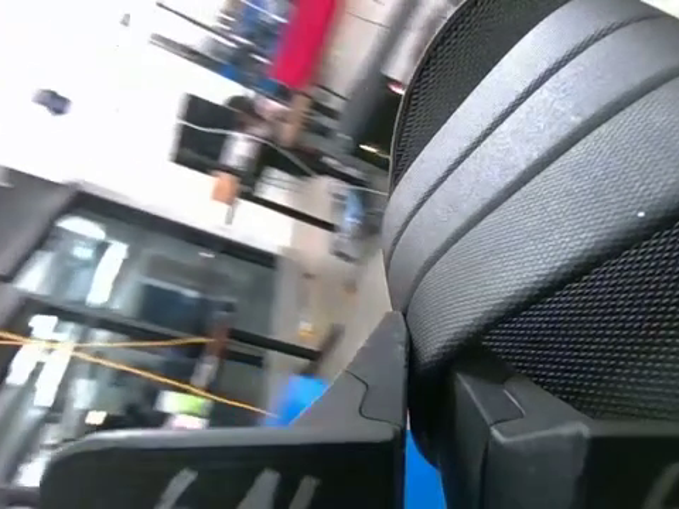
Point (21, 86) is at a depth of 3.9 metres.
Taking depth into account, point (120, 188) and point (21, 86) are 1.1 metres apart.
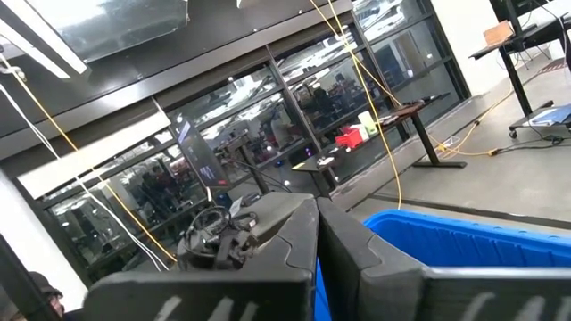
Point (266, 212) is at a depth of 1.3 metres.
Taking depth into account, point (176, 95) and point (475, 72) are 4.6 metres apart.
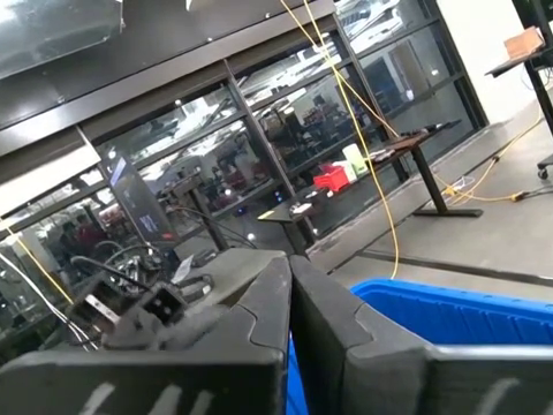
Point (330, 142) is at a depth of 4.3 metres.
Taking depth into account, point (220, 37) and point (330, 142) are 1.6 metres apart.
